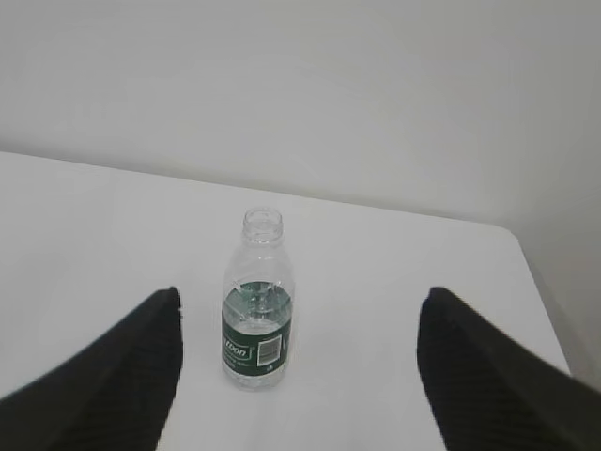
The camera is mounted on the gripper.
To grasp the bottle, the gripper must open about 56 mm.
